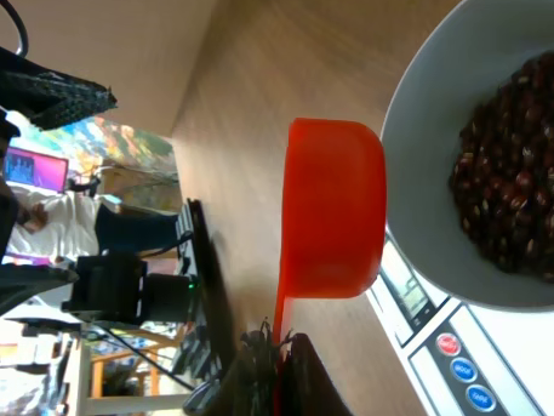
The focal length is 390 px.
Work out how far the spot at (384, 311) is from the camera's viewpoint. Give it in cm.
25
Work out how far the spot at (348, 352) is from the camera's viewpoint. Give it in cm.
29
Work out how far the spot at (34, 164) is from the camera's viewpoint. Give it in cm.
223
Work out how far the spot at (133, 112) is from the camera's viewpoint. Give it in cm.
92
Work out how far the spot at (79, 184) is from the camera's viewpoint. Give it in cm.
226
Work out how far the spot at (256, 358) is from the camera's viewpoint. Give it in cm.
8
